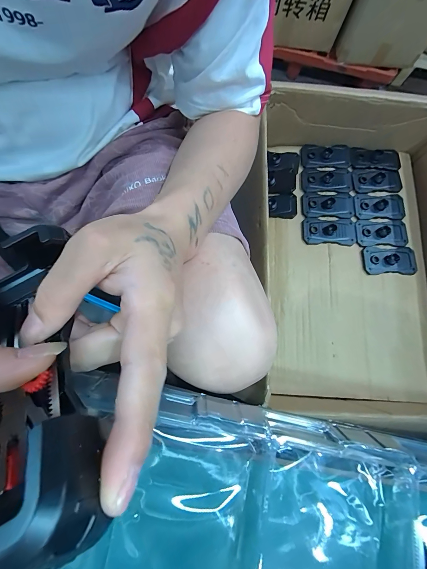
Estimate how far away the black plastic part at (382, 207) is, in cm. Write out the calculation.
Edges: (354, 206), (404, 206)
Actual size ≈ 10.9 cm
Apparent size = 404 - 354 = 50 px
Focal length ≈ 270 px
Depth = focal length * actual size / apparent size = 270 * 10.9 / 50 = 58.9 cm
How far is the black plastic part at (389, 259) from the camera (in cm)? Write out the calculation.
Edges: (362, 260), (415, 261)
Actual size ≈ 11.1 cm
Apparent size = sqrt((415 - 362)^2 + (261 - 260)^2) = 53 px
Depth = focal length * actual size / apparent size = 270 * 11.1 / 53 = 56.5 cm
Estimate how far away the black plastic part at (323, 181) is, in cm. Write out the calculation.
Edges: (300, 181), (351, 181)
Actual size ≈ 11.3 cm
Apparent size = 351 - 300 = 51 px
Depth = focal length * actual size / apparent size = 270 * 11.3 / 51 = 59.8 cm
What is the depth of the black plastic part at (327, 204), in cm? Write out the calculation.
Edges: (301, 205), (354, 206)
Actual size ≈ 11.4 cm
Apparent size = sqrt((354 - 301)^2 + (206 - 205)^2) = 53 px
Depth = focal length * actual size / apparent size = 270 * 11.4 / 53 = 58.1 cm
